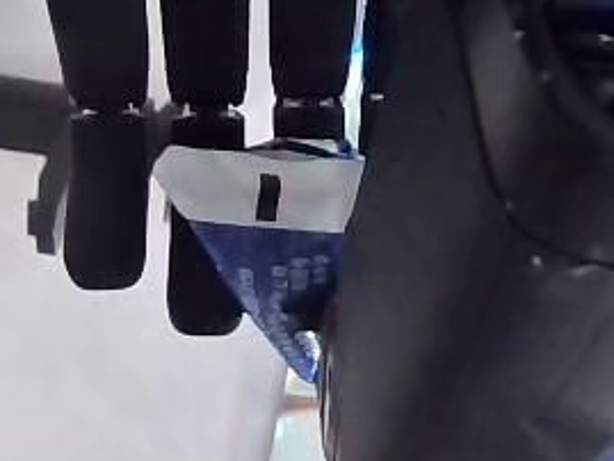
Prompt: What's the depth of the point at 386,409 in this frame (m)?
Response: 0.074 metres

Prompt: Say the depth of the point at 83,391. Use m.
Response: 0.648 metres

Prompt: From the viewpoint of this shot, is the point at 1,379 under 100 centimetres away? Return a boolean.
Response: True

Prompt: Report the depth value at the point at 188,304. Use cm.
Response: 15.4 centimetres

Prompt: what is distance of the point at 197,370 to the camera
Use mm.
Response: 644 millimetres

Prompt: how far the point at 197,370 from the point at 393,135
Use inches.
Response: 24.0 inches

